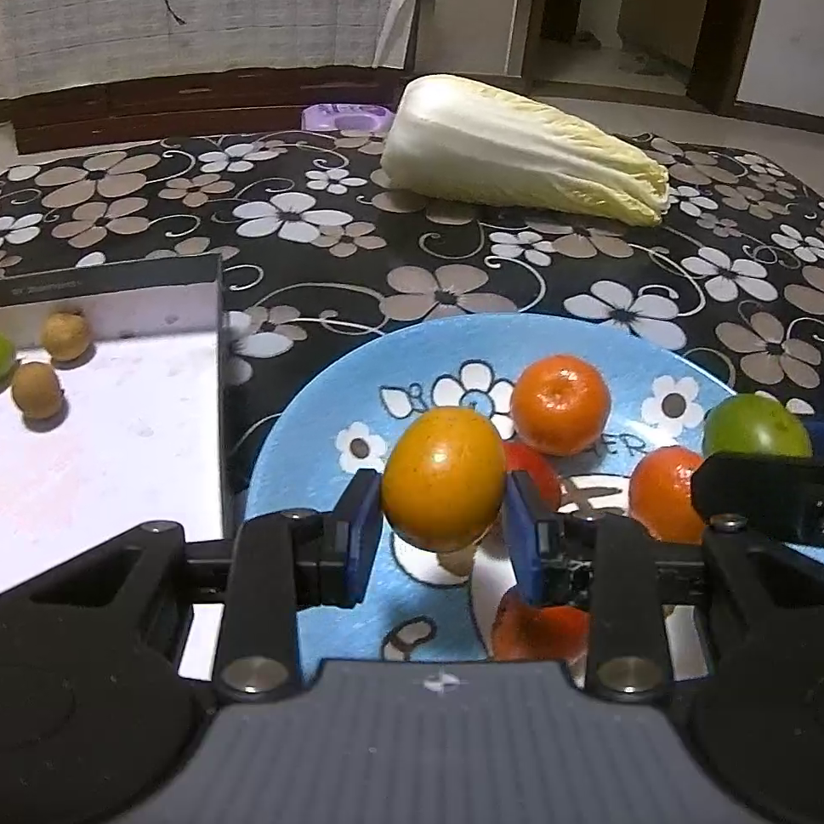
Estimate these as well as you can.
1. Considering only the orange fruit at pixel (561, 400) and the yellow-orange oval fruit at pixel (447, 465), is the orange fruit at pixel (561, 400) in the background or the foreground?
the background
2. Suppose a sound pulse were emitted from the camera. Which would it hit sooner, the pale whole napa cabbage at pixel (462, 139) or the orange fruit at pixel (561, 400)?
the orange fruit
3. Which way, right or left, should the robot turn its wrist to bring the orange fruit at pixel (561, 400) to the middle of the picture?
right
